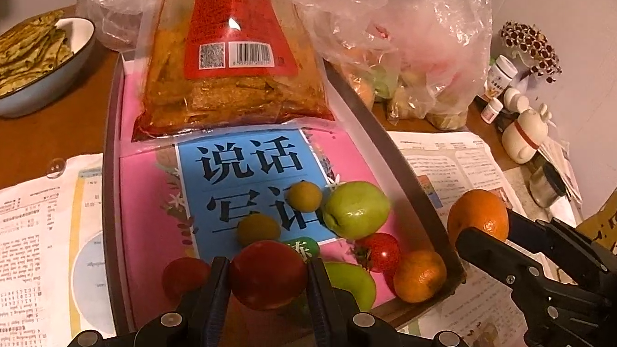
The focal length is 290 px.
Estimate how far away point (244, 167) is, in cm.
22.1
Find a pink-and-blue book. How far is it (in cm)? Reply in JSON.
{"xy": [249, 190], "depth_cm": 21.1}
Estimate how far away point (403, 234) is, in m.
0.215
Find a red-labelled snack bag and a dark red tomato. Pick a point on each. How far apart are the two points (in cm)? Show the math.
Red-labelled snack bag: at (231, 28), depth ≈ 19.3 cm
Dark red tomato: at (269, 280), depth ≈ 10.4 cm
Difference across the image ≈ 16.2 cm
Depth difference = 19.3 − 10.4 = 8.9 cm
Distance = √(difference across the image² + depth difference²) = √(16.2² + 8.9²) = 18.5 cm
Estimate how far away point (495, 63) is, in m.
0.385
